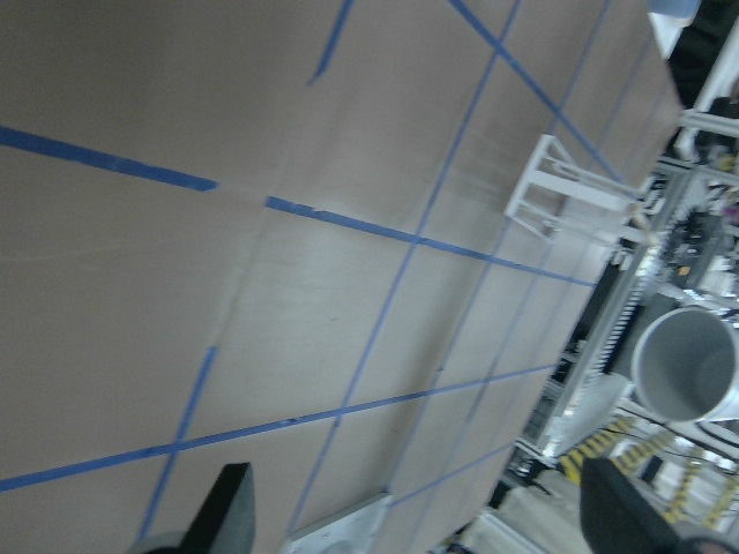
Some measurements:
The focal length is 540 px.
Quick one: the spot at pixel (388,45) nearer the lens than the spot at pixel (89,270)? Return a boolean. false
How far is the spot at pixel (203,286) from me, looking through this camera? approximately 17.3 inches
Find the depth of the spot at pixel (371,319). approximately 25.8 inches
